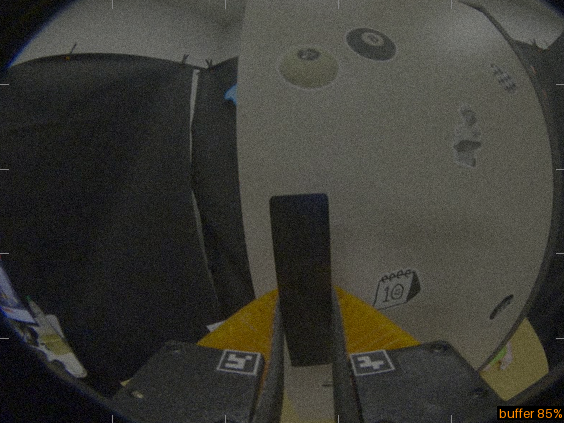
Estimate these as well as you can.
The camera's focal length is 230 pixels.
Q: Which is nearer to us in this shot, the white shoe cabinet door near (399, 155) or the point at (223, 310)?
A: The white shoe cabinet door near (399, 155).
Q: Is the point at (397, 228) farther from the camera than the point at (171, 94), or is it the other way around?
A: The point at (171, 94).
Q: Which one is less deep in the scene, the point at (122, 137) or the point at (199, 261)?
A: The point at (122, 137).
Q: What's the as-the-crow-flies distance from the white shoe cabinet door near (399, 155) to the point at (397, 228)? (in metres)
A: 0.068 m.
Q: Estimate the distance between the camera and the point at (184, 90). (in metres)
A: 1.061 m.
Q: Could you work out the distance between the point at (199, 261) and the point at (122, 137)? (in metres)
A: 0.802 m.
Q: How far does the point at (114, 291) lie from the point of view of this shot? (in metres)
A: 0.770 m.
